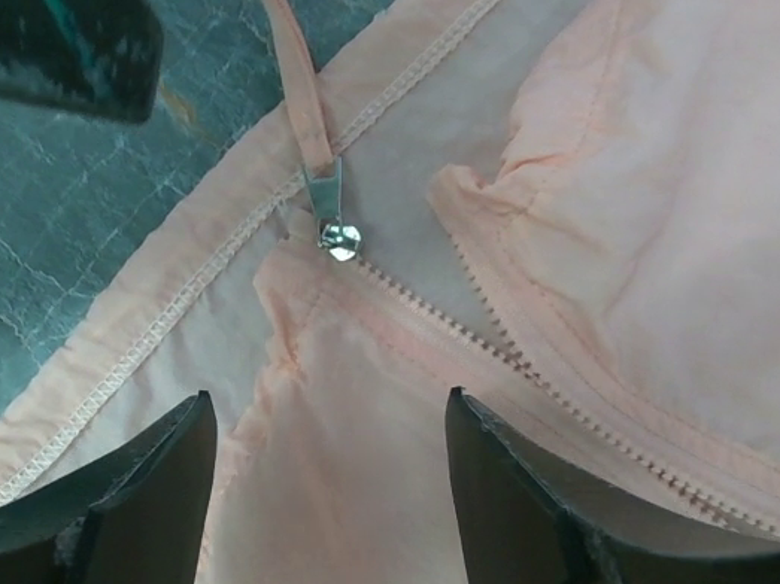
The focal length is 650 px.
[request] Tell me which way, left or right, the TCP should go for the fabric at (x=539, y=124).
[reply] Right
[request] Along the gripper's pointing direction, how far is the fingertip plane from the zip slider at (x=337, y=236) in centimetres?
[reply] 5.5 centimeters
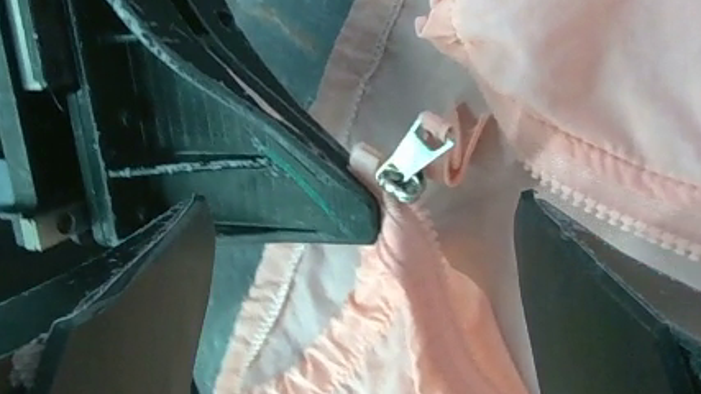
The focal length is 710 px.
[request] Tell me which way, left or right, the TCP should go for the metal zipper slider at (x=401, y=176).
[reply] Right
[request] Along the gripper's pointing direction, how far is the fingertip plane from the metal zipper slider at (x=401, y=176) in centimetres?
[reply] 3.7 centimeters
